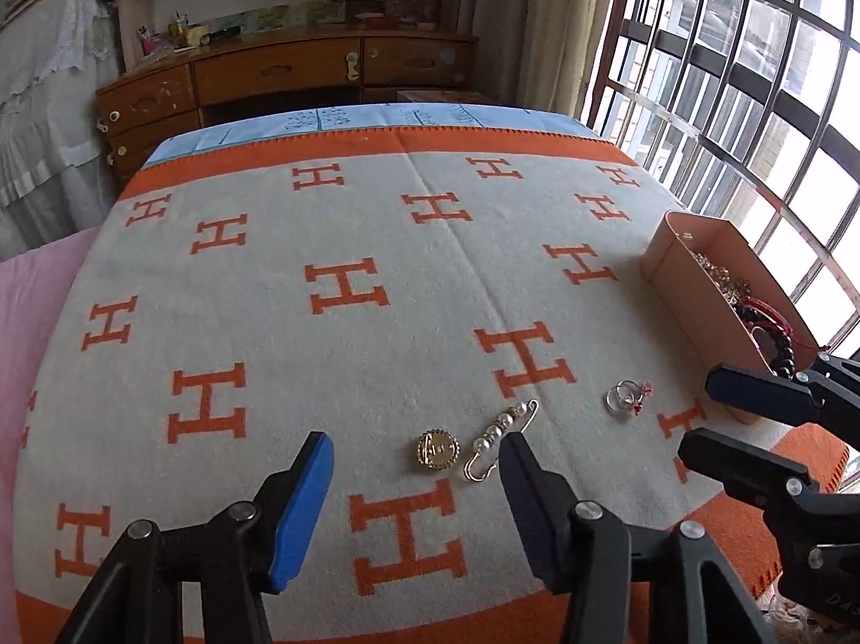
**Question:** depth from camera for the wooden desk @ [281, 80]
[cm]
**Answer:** 82.4 centimetres

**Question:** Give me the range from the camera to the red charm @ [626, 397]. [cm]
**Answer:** 18.7 centimetres

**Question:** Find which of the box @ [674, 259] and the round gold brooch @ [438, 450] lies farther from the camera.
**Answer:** the box

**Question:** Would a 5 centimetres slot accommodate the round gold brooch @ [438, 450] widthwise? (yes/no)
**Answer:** yes

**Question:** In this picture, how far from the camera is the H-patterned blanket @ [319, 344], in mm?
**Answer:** 196 millimetres

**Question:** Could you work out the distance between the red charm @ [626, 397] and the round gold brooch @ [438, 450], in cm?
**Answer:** 11.5 centimetres

